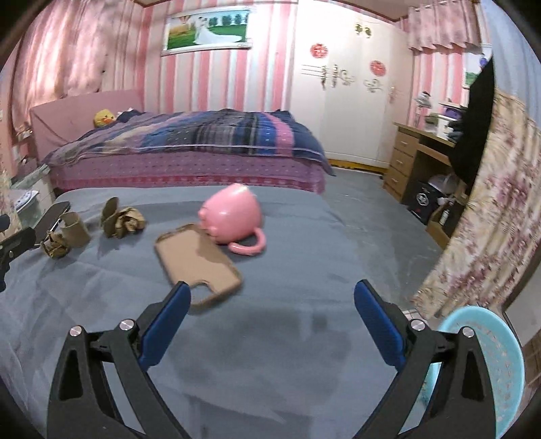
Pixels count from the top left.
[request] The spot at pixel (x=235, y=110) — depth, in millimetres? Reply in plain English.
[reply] The spot at pixel (x=235, y=110) has a depth from the camera of 2555 mm.
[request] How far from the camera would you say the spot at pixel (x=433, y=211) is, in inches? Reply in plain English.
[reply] In camera coordinates, the spot at pixel (x=433, y=211) has a depth of 52.3 in.
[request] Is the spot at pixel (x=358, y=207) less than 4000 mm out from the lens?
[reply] yep
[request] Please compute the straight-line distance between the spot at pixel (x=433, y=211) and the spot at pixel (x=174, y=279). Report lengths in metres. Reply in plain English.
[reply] The distance from the spot at pixel (x=433, y=211) to the spot at pixel (x=174, y=279) is 1.838 m.
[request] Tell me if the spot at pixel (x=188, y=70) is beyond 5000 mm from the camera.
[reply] nope
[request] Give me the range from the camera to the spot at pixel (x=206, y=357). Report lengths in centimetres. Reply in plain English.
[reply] The distance from the camera to the spot at pixel (x=206, y=357) is 15.6 cm.
